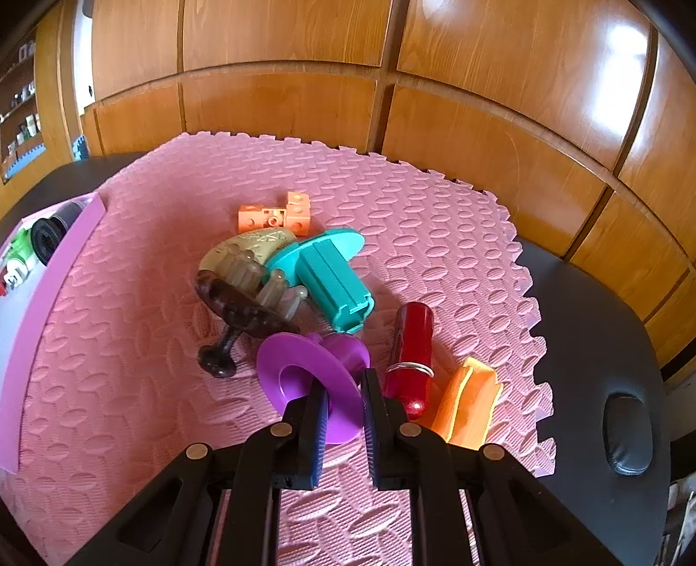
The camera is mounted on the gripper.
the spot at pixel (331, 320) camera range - 6.3 inches.
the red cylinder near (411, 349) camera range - 5.8 inches.
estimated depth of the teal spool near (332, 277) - 6.3 inches.
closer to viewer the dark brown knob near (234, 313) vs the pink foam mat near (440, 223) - The dark brown knob.
